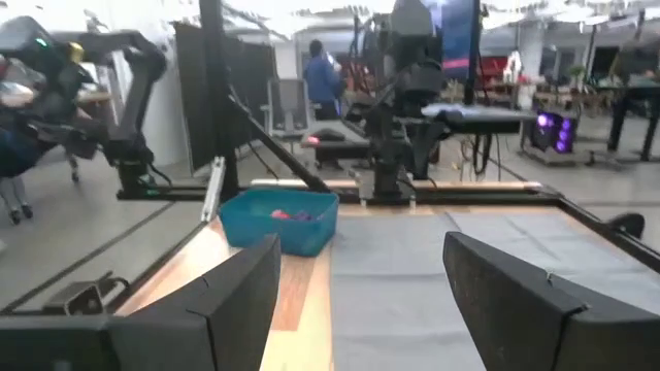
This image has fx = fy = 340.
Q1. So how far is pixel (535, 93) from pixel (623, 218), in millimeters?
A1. 4326 millimeters

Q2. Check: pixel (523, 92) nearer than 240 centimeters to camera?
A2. no

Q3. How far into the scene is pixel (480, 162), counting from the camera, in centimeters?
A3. 157.3 centimeters

